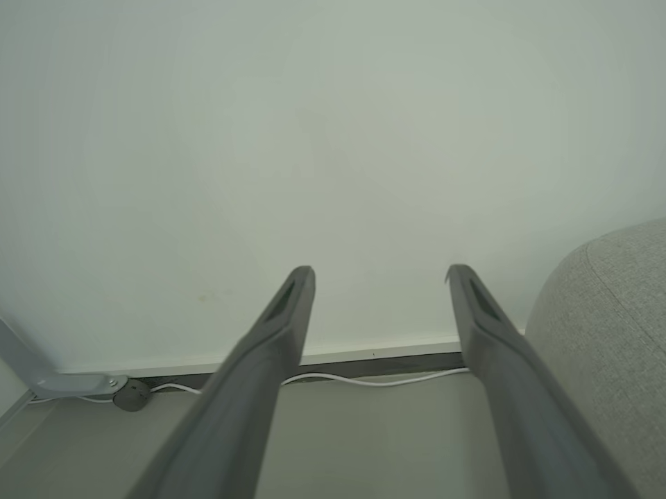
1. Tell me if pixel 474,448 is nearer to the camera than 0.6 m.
Yes
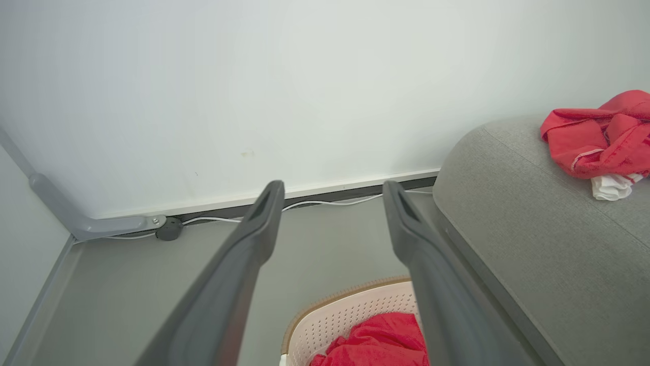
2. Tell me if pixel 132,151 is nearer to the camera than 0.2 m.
No
